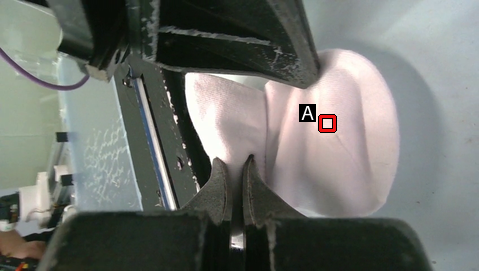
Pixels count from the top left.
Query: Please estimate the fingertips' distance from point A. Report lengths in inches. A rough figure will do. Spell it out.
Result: two inches
